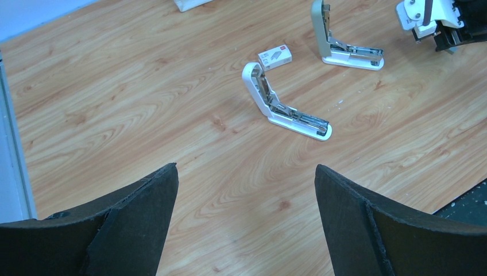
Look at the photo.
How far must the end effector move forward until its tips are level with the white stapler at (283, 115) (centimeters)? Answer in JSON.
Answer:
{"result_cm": 19.4}
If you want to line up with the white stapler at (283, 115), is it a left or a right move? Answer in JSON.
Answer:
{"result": "right"}
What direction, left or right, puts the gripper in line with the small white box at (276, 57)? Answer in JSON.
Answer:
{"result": "right"}
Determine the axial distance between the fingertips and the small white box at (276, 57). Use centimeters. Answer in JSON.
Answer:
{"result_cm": 31.3}
